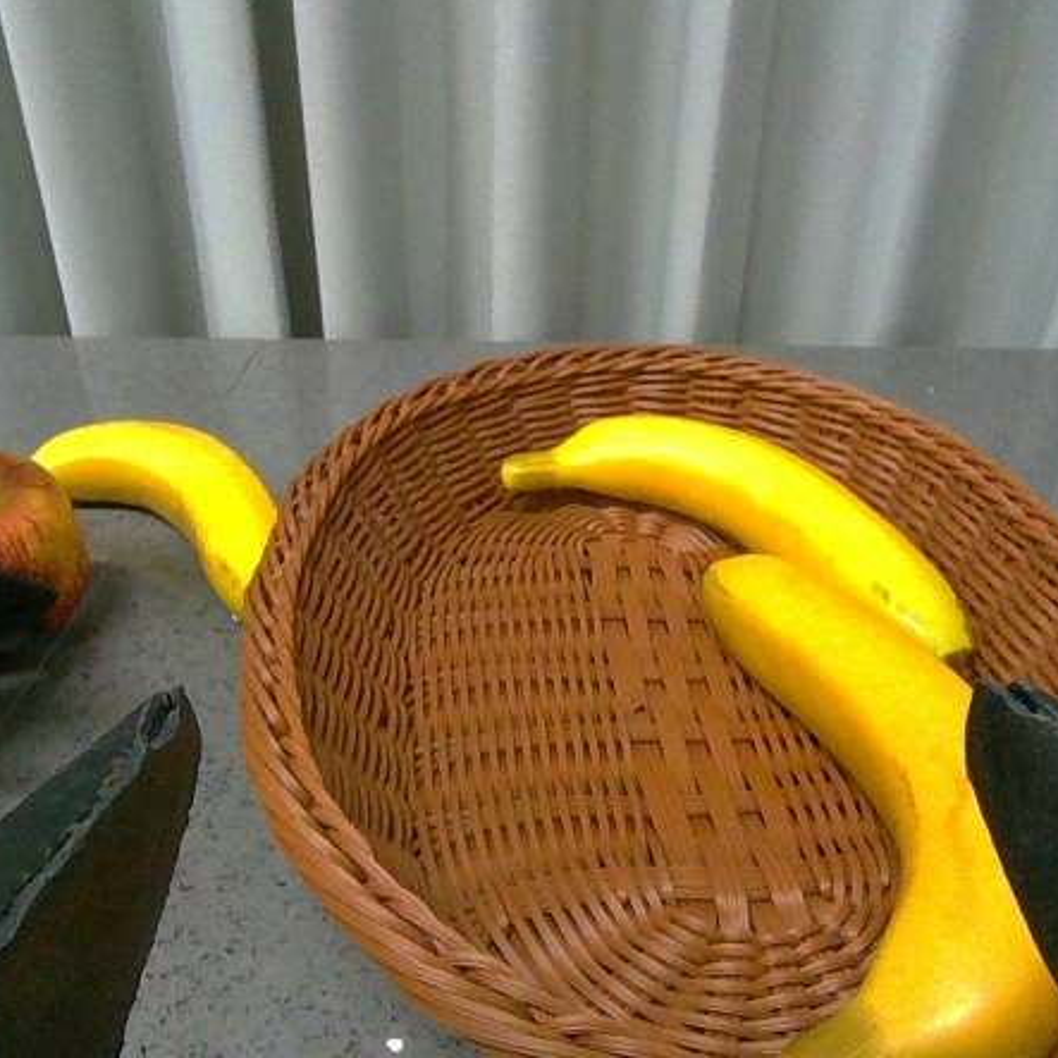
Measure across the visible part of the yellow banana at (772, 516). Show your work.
Physical span ≈ 16.0 cm
Edges: (570, 438), (946, 583)
Apparent span = sqrt((946 - 570)^2 + (583 - 438)^2) = 403 px
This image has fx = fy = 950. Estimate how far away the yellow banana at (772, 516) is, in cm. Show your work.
Distance = focal length * physical span / apparent span = 950 * 16.0 / 403 = 37.7 cm
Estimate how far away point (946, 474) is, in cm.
35.4
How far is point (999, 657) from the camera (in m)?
0.307
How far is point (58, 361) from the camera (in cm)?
61.5
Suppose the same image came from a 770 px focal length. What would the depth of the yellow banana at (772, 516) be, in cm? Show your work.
Distance = focal length * physical span / apparent span = 770 * 16.0 / 403 = 30.6 cm
